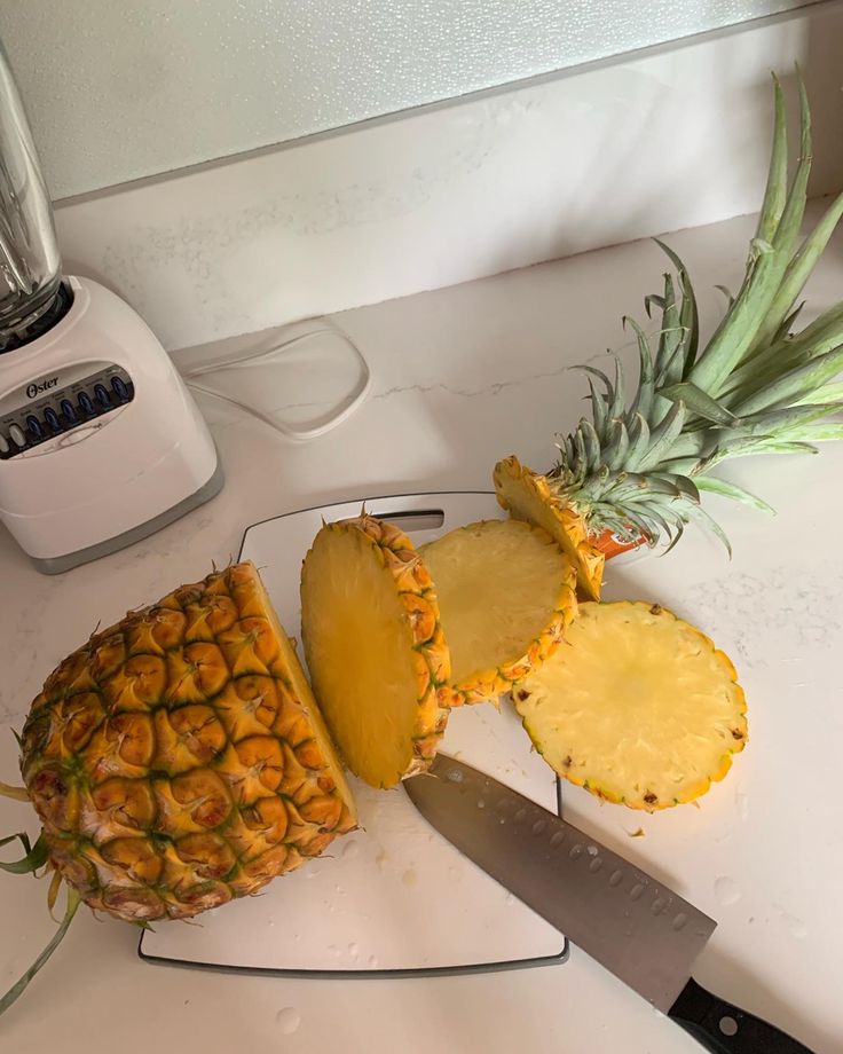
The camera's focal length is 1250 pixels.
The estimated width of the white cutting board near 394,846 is 0.217 m.
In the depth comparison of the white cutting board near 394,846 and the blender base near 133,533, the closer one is the white cutting board.
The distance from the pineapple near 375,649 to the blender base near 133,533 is 0.246 m.
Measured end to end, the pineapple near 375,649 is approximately 0.127 m.
